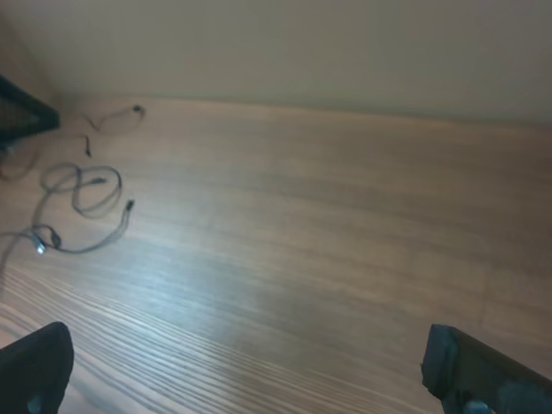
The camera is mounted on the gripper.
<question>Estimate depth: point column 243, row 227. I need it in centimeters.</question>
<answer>The camera is 66.0 centimeters from point column 243, row 227.</answer>
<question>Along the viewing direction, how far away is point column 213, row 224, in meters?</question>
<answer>0.673 meters or so.</answer>
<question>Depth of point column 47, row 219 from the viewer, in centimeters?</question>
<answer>Its depth is about 75.6 centimeters.</answer>
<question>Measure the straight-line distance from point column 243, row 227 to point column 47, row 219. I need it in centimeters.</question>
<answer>About 43.4 centimeters.</answer>
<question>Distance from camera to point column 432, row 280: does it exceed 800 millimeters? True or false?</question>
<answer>False</answer>
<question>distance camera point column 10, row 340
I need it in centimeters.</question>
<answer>About 60.6 centimeters.</answer>
